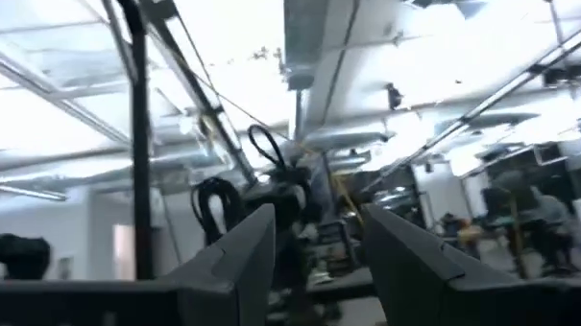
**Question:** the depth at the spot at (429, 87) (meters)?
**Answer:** 3.86

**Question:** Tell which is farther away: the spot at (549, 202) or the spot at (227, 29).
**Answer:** spot at (549, 202)

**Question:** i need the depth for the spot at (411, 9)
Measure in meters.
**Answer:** 2.74

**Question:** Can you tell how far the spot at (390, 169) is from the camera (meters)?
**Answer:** 5.12

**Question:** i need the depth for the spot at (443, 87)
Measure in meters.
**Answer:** 3.90

